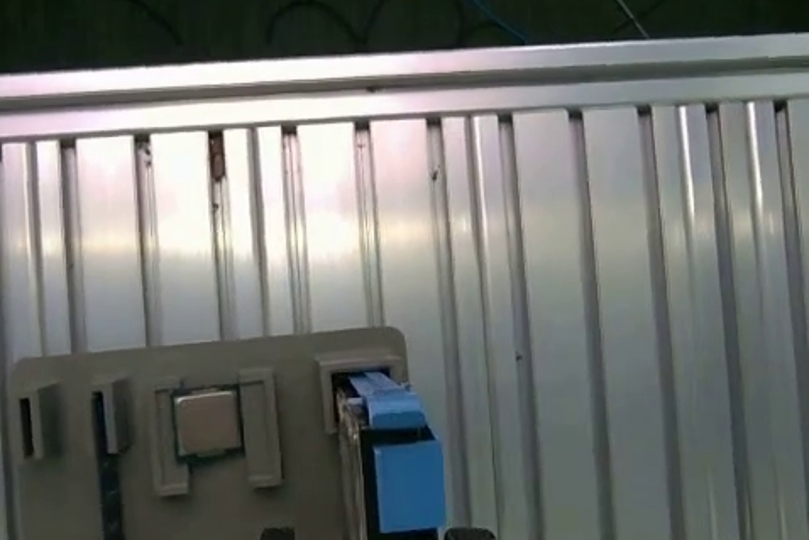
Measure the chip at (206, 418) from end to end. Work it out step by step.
Physical size ≈ 3.4 cm
Edges: (204, 390), (210, 456)
Apparent size = √((210 - 204)² + (456 - 390)²) = 66 px
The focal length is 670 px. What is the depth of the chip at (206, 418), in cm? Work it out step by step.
Distance from the camera = focal length × physical size / apparent size = 670 × 3.4 / 66 = 34.5 cm
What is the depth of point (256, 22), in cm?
121.9
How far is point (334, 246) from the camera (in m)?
0.37
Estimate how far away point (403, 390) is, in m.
0.22
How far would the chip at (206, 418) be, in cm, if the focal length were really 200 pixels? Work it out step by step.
Distance from the camera = focal length × physical size / apparent size = 200 × 3.4 / 66 = 10.3 cm
